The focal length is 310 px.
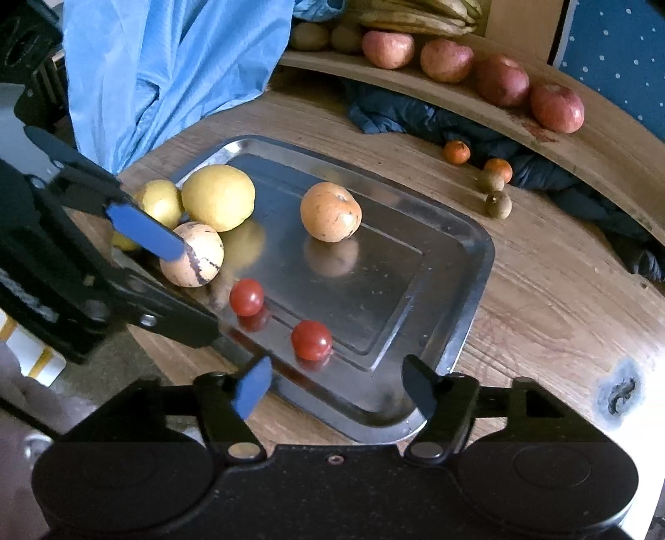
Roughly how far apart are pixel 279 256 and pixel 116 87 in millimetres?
295

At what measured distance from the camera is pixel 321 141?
32.9cm

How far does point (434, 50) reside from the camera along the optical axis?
267 millimetres

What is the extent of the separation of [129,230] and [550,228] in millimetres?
367

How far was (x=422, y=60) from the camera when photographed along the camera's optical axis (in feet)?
0.950

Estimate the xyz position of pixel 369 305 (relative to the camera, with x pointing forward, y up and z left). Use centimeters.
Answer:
(21.4, -1.4, -2.4)

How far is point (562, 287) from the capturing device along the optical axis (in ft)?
0.734

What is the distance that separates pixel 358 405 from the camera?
0.579 ft

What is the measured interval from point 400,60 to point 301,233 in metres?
0.256

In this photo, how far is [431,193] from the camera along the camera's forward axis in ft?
0.926

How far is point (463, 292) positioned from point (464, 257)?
0.040 meters

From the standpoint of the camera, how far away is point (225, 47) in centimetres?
30.1

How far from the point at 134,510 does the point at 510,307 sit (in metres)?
0.248

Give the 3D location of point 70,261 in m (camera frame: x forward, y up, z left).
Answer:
(0.070, 0.007, 0.081)

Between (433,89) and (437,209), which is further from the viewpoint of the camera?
(433,89)

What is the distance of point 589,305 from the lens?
0.213 metres

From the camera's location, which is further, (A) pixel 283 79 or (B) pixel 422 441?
(A) pixel 283 79

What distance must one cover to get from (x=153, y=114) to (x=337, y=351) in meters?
0.353

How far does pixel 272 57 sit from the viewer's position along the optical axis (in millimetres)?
344

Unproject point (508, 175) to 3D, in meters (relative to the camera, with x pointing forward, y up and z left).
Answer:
(0.279, 0.117, -0.185)

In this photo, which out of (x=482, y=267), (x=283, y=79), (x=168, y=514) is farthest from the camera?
(x=283, y=79)

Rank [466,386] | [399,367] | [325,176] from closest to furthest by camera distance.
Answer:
[466,386] → [399,367] → [325,176]

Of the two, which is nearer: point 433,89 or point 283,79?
point 433,89
